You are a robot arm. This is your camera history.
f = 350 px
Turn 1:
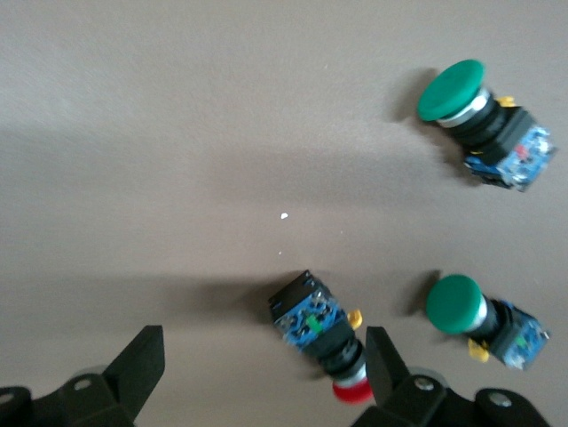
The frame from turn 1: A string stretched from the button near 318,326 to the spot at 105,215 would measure thirteen centimetres.
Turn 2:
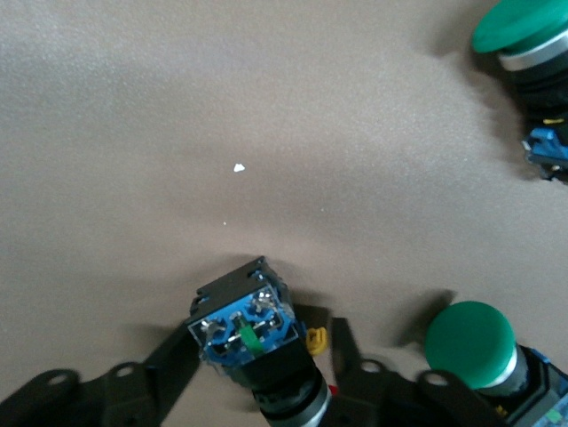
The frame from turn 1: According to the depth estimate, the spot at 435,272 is twenty-three centimetres from the camera.
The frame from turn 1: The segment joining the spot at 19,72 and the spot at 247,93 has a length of eleven centimetres.
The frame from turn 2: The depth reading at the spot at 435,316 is seventeen centimetres.
